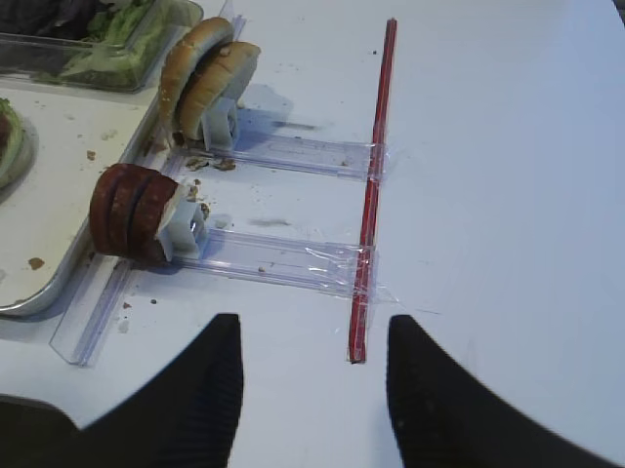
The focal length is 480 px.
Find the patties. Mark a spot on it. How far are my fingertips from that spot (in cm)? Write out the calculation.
Where the fingertips would meet: pixel (313, 316), depth ~ 12.2 cm
Patties: pixel (131, 213), depth ~ 29.3 cm
Forward = object depth - fingertip depth = 29.3 - 12.2 = 17.1 cm
Right of the fingertips ~ -11.2 cm
Down from the fingertips ~ -2.9 cm
Distance = sqrt(forward**2 + right**2 + down**2) = sqrt(17.1**2 + (-11.2)**2 + (-2.9)**2) = 20.6 cm
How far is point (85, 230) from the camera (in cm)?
32.6
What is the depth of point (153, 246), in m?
0.303
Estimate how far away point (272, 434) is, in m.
0.069
